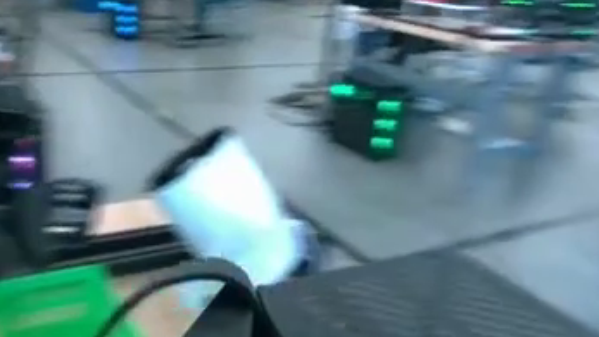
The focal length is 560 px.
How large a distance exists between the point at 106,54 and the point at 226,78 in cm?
118.5

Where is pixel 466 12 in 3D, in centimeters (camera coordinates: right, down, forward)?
(97.3, -91.8, 364.4)

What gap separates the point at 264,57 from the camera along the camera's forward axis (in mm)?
5673

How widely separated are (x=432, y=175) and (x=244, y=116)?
1523 mm

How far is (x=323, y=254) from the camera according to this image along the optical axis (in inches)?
27.03

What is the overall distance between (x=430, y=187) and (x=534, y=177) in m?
0.822

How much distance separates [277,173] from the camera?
3.441 m

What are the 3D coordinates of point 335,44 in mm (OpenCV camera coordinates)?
(254, -947, 4509)

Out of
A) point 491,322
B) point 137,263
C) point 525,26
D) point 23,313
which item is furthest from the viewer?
point 525,26

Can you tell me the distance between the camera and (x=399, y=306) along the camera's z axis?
0.388 metres

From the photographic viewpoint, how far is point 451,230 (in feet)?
9.927

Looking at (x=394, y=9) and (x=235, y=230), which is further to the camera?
(x=394, y=9)

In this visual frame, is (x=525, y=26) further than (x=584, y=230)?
Yes

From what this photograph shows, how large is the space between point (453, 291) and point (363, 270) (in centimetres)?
6.4

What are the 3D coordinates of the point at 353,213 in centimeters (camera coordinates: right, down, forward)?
(27.2, 24.3, 306.8)

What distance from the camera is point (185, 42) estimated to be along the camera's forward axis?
19.189 ft

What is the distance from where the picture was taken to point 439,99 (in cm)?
380.9

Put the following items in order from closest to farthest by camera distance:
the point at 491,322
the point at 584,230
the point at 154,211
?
1. the point at 491,322
2. the point at 154,211
3. the point at 584,230

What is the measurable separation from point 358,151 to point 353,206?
2.622ft

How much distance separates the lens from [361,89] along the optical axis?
3837 mm

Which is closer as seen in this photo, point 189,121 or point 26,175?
point 26,175

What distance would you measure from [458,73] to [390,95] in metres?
0.462

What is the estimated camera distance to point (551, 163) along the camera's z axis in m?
4.233
